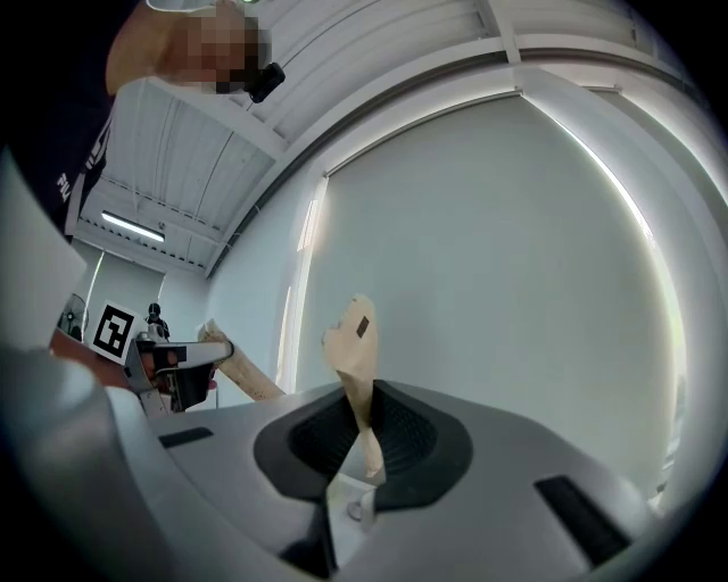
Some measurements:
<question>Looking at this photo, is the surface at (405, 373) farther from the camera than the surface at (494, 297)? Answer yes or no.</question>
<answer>Yes</answer>
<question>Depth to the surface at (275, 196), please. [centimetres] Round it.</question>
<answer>145 cm</answer>
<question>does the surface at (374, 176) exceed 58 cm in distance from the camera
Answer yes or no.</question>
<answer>Yes</answer>
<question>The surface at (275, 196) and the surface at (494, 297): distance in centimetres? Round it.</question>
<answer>191 cm</answer>
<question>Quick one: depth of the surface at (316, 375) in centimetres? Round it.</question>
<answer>69 cm</answer>
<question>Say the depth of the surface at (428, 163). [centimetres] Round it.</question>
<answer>71 cm</answer>
